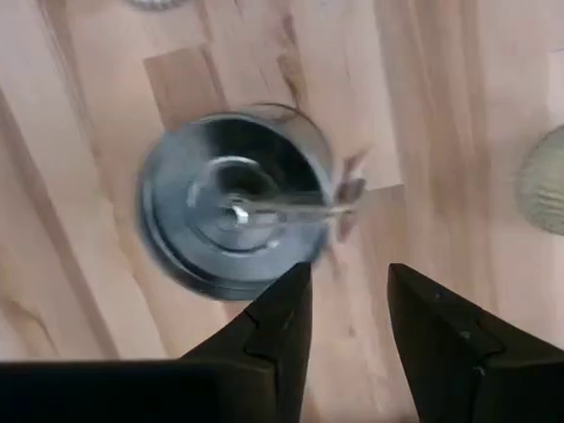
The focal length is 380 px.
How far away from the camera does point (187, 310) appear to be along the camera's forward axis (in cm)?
26.6

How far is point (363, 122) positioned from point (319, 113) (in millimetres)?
26

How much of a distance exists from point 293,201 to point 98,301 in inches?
7.76

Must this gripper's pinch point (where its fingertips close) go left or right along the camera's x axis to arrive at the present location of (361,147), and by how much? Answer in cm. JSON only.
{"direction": "right", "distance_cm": 2.5}

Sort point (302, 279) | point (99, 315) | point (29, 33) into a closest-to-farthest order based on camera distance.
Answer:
point (302, 279)
point (29, 33)
point (99, 315)

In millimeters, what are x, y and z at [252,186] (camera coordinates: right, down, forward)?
(-11, -9, 142)

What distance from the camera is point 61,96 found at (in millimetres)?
238

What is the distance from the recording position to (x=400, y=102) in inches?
8.27

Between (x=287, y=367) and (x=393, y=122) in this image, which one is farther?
(x=393, y=122)

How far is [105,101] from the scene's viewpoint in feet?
0.771

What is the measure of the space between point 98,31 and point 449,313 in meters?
0.239

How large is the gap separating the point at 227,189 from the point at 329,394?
0.195 meters

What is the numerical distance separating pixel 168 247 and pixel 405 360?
99 millimetres

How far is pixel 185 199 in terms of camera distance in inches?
5.72

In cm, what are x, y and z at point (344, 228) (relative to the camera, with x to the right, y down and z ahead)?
(3.9, 1.1, 23.4)

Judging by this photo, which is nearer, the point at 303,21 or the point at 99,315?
the point at 303,21

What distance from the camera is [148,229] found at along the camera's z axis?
0.149 meters

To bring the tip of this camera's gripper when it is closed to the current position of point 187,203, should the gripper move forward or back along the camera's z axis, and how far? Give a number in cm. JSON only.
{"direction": "forward", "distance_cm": 3.8}

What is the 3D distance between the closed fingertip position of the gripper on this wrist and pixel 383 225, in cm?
13.0

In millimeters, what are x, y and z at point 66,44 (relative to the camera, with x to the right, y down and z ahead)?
(-122, -96, 229)

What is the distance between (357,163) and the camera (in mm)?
223

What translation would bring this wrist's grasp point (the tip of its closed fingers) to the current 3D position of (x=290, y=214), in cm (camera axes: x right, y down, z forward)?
(-1.8, -1.8, 3.4)

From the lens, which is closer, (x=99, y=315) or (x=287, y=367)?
(x=287, y=367)

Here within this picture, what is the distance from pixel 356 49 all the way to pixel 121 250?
19.4 centimetres

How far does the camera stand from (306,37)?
20.8 centimetres

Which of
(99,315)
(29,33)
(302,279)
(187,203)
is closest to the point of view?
(302,279)

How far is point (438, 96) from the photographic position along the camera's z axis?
0.677 feet
